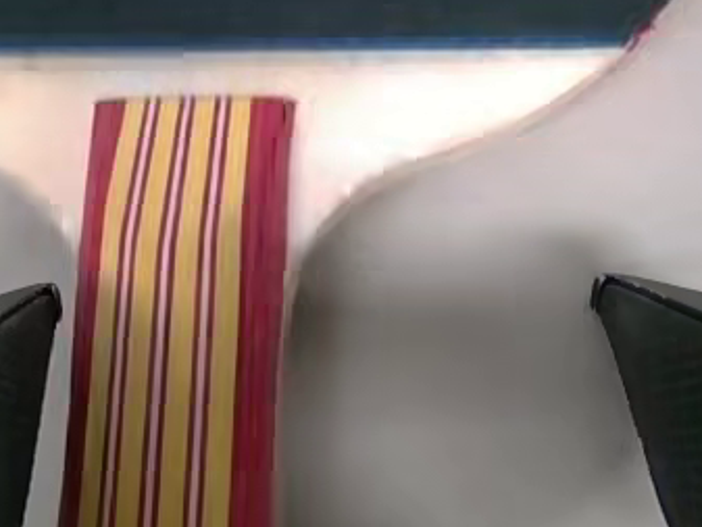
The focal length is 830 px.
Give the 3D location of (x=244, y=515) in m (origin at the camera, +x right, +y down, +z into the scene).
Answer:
(-0.011, 0.026, 0.086)

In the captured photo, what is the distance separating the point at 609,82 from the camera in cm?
12.0

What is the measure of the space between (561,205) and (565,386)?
2.4 cm

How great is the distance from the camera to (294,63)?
0.333 ft

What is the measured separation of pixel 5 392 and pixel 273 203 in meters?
0.037

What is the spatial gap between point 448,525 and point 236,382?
0.108 feet

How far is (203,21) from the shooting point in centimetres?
10.3

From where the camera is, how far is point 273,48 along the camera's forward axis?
0.335 ft

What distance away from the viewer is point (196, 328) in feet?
0.299

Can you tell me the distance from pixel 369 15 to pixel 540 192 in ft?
0.109

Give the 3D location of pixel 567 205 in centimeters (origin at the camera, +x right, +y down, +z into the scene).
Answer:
(2.8, -0.8, 11.5)

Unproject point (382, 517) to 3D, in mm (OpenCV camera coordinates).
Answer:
(4, 31, 103)

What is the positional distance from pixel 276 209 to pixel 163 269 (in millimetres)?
15

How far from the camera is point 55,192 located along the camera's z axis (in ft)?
0.321

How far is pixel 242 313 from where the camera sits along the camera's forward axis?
93 mm

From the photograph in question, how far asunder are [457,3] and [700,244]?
4.4 centimetres

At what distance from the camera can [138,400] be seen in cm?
8.8

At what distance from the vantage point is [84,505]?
86 mm
